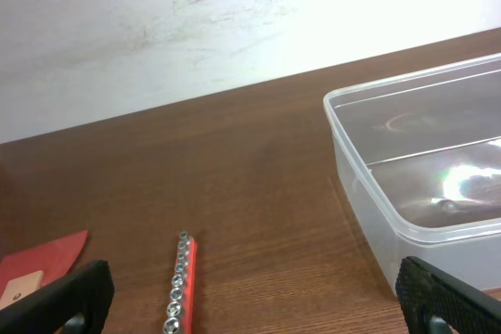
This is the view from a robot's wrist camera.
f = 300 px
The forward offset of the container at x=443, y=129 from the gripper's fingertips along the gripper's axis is 9.5in.
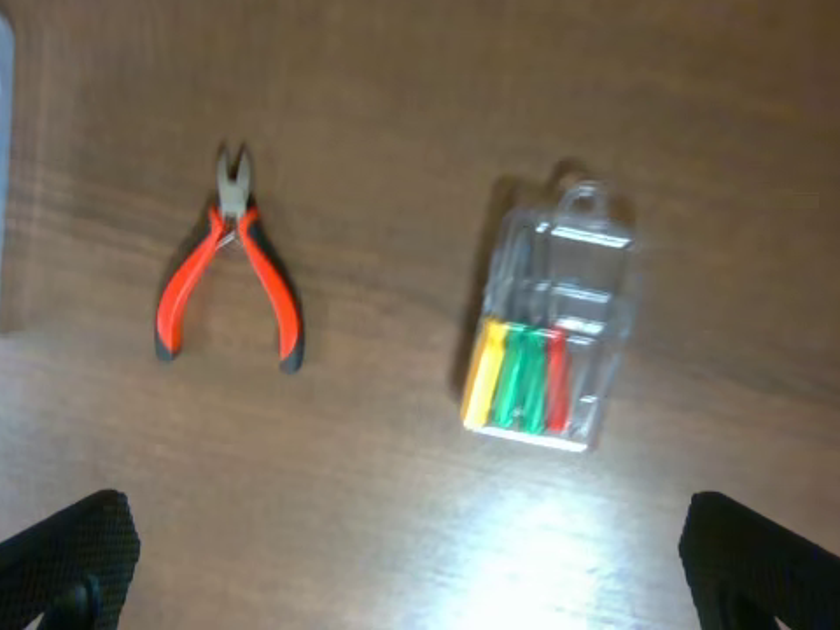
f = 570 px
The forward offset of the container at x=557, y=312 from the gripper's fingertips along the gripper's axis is 7.4in.
